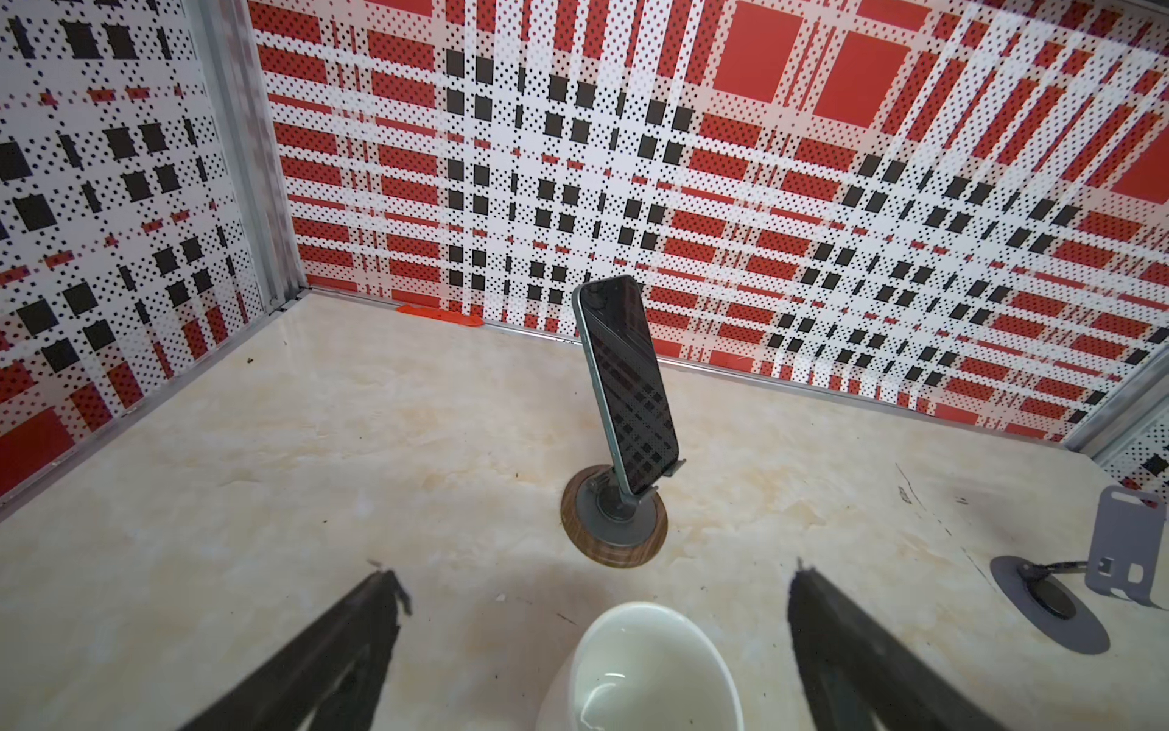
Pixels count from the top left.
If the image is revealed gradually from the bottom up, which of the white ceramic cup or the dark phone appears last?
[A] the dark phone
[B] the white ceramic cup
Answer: A
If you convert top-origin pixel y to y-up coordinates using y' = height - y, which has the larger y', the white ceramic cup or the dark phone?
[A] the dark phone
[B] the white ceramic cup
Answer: A
